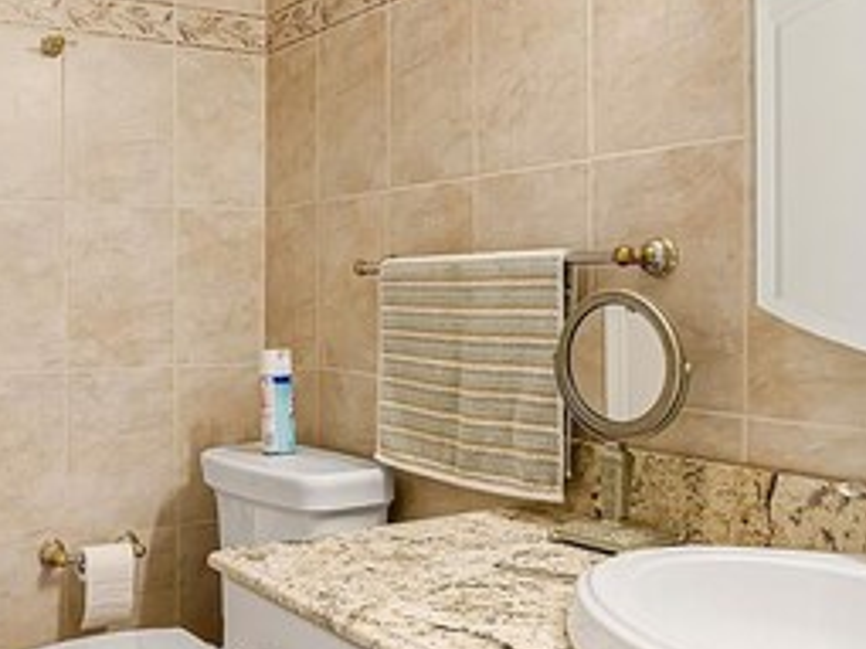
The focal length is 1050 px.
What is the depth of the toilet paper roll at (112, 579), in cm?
213.3
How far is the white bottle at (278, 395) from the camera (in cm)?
212.7
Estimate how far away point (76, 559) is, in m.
2.160
